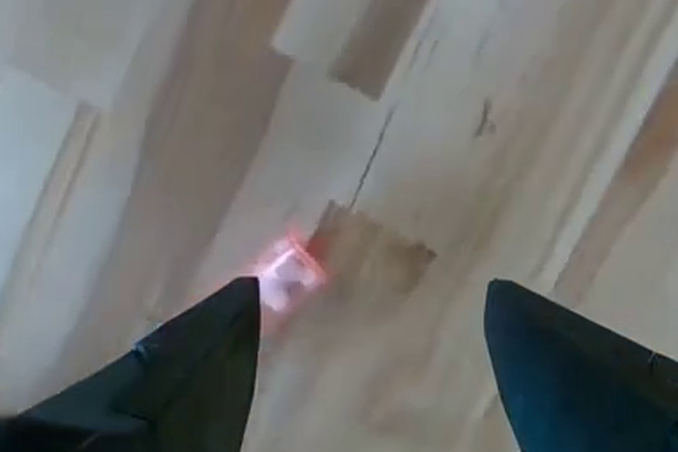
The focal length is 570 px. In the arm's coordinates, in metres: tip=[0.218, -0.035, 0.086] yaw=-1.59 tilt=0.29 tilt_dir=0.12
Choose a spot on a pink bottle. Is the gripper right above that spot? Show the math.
Pink bottle: pixel (285, 269)
Spot straight below the gripper: (371, 237)
Gap right in the picture ≈ -0.034 m
Gap up in the picture ≈ -0.013 m
Picture right, in the arm's axes = (cos(yaw), sin(yaw)) = (cos(-1.59), sin(-1.59)) = (-0.019, -1.000)
Picture up, in the arm's axes = (-sin(yaw), cos(yaw)) = (1.000, -0.019)
Move = gap right * picture right + gap up * picture up = -0.034 * (-0.019, -1.000) + (-0.013) * (1.000, -0.019) = (-0.012, 0.034) m
Goal = tip + move = (0.218, -0.035) + (-0.012, 0.034) = (0.206, -0.001) m
Length of the move = sqrt((-0.012)^2 + 0.034^2) = 0.036 m
Lined up (within 0.02 m)? 0.036 >= 0.02, so no
